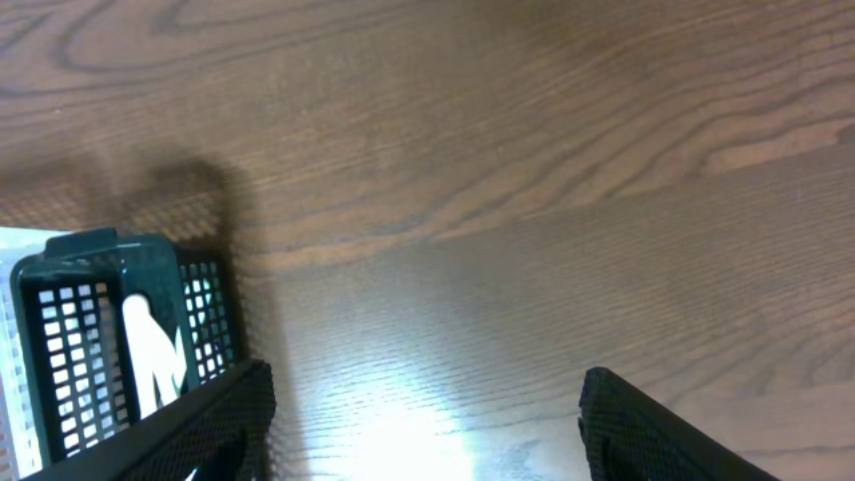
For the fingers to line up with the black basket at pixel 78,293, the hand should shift 285 mm to the left.
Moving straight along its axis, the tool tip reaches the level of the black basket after 227 mm.
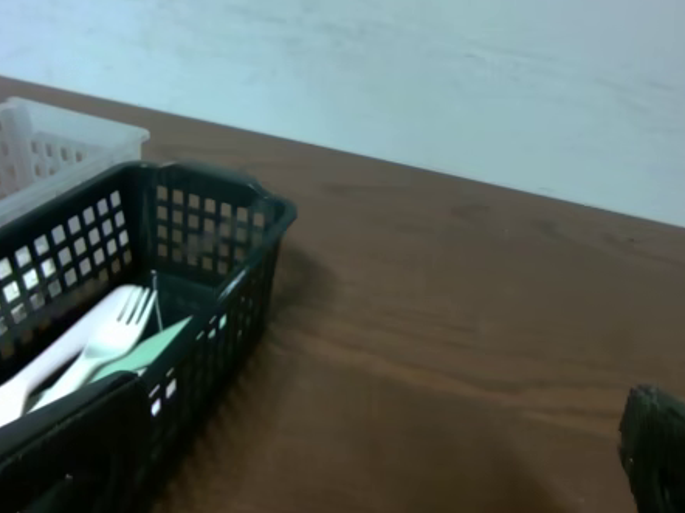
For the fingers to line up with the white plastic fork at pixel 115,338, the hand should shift 159 mm to the left.
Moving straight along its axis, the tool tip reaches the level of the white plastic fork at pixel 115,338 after 172 mm.
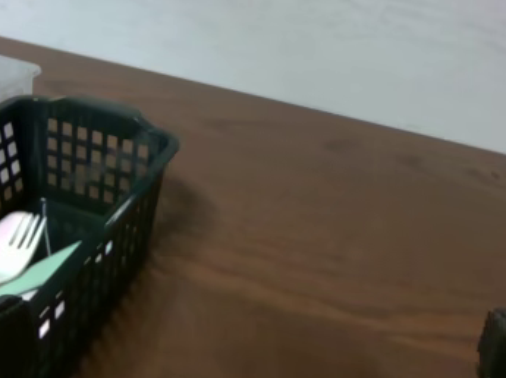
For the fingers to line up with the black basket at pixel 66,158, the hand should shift 142 mm to the left.
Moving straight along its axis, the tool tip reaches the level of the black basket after 255 mm.
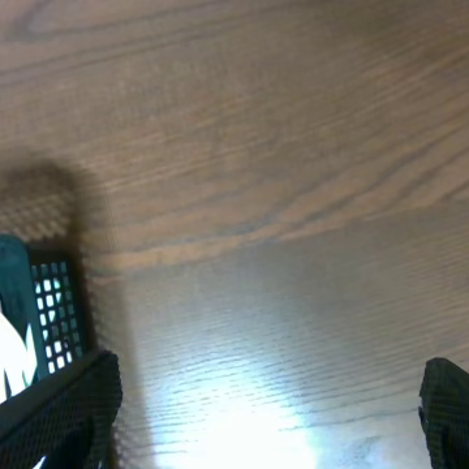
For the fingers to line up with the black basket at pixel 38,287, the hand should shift 173 mm to the left.
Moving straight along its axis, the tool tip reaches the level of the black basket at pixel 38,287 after 197 mm.
